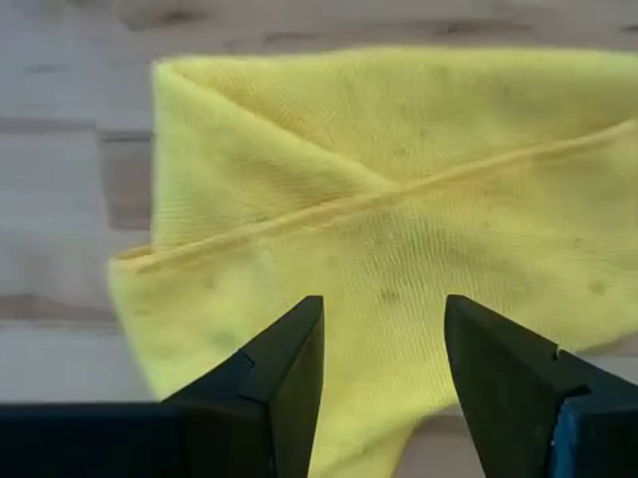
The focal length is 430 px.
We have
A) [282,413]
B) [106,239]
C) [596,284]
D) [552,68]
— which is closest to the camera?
[282,413]

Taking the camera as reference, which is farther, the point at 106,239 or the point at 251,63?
the point at 106,239

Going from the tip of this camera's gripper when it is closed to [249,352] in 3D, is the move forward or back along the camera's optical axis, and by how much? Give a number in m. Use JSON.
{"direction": "back", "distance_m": 0.035}

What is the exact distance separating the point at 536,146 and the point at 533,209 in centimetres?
2.3

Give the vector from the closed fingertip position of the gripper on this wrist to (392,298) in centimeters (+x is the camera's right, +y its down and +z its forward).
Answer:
(1.1, 0.4, 5.9)

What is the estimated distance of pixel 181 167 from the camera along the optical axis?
6.26 inches

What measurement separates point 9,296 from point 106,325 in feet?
0.141

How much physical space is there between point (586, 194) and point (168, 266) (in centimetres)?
16.1

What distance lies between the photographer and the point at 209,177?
15.9cm

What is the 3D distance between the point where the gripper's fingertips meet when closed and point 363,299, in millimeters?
59

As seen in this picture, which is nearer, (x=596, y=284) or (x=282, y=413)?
(x=282, y=413)

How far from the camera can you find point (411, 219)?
0.159 meters

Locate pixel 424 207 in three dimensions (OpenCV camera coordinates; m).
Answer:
(0.040, -0.012, 0.158)

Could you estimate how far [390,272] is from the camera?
16.5 cm

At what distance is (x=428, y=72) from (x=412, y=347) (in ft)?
0.343

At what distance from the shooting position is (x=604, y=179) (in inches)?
6.07

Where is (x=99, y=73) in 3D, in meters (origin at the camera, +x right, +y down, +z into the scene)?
(-0.081, -0.061, 0.165)

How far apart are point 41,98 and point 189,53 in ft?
0.196

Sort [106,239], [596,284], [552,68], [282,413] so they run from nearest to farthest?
[282,413] → [552,68] → [596,284] → [106,239]

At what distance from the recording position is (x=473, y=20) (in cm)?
15.0

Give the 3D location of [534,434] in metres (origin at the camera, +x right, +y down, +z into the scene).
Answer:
(0.033, 0.030, 0.063)

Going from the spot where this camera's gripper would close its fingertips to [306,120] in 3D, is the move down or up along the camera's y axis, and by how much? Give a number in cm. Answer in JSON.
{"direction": "up", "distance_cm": 6.2}

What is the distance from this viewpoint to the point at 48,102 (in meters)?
0.170

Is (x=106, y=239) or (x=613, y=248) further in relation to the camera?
(x=106, y=239)

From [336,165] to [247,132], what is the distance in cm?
3.3

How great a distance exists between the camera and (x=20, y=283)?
19.6 centimetres

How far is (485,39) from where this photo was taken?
0.498 ft
